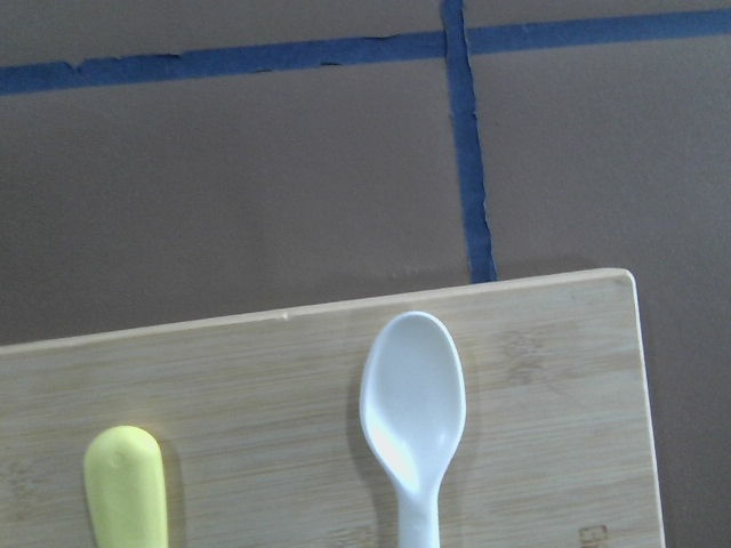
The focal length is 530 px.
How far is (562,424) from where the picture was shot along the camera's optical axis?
17.8 cm

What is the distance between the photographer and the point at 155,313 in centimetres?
18.3

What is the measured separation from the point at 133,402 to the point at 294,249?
0.235 ft

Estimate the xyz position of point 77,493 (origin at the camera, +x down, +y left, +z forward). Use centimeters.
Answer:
(6.8, 9.0, 16.5)

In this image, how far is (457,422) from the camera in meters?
0.167

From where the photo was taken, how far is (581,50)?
19.8 centimetres

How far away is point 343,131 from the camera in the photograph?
0.190 meters

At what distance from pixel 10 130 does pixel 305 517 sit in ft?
0.535

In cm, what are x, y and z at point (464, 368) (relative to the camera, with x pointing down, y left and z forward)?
(3.0, -3.2, 17.6)

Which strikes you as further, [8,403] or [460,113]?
[460,113]

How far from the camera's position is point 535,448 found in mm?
177

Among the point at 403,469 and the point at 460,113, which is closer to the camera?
the point at 403,469

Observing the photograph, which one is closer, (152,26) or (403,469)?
(403,469)

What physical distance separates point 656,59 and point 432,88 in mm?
87

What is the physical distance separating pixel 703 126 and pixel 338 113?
13.9cm

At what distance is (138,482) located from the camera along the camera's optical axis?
0.518 feet

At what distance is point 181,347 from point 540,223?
0.133 m

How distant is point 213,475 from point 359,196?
0.344 feet

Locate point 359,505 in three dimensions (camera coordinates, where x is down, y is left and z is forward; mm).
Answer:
(74, 2, 172)

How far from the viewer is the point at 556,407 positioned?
7.01 inches

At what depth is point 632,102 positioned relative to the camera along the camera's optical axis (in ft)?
0.654
